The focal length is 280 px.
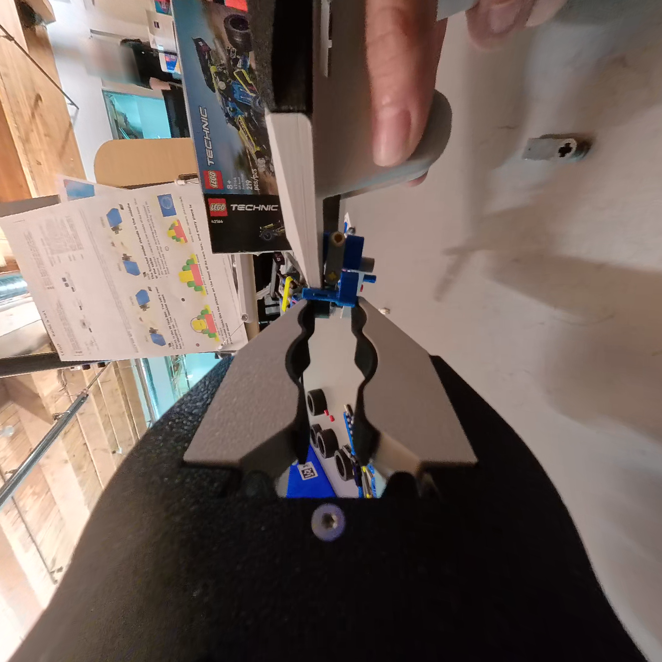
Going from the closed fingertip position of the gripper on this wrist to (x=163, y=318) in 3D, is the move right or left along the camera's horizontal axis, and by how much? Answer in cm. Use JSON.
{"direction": "left", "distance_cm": 30.3}

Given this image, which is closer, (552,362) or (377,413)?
(377,413)

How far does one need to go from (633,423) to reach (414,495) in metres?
0.11

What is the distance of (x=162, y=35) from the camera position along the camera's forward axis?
1.57 metres

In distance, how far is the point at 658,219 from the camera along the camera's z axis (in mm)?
94

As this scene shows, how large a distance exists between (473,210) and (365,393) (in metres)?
0.14

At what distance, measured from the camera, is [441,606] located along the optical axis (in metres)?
0.04

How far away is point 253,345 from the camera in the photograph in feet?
0.33

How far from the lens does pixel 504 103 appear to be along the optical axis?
135mm

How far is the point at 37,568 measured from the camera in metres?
3.48

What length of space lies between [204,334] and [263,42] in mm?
488

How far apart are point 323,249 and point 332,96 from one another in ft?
0.17

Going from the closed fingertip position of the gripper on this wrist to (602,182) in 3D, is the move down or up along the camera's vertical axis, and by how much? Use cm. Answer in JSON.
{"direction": "up", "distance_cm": 4.2}

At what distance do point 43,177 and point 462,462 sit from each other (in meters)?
7.07

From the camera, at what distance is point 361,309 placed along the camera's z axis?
12.2cm

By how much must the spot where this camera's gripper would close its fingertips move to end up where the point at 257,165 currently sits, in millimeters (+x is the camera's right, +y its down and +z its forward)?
(-91, -190, 190)

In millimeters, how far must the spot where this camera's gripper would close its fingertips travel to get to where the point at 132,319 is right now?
511

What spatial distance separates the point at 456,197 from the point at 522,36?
0.223ft

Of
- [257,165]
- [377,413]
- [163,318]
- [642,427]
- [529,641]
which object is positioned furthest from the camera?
[163,318]

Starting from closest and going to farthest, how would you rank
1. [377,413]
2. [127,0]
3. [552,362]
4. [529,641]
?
[529,641] < [377,413] < [552,362] < [127,0]

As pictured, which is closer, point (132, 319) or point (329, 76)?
point (329, 76)

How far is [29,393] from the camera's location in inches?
144.50

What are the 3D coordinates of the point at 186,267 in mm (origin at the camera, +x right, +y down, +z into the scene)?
(-242, -107, 466)

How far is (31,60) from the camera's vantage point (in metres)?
4.21

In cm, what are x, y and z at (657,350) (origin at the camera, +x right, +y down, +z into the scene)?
(11.7, 0.7, 9.9)

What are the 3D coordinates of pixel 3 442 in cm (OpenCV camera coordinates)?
(-392.9, 134.3, 333.3)

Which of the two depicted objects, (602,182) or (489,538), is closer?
(489,538)
